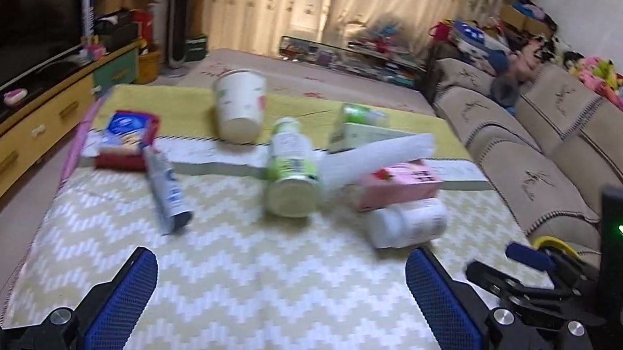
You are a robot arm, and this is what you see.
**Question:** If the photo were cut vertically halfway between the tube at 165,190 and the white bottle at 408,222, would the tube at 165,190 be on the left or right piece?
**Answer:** Left.

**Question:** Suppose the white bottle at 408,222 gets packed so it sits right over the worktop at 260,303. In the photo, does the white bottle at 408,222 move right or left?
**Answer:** Left.

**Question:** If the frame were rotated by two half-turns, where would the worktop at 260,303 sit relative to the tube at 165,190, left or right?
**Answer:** Right.

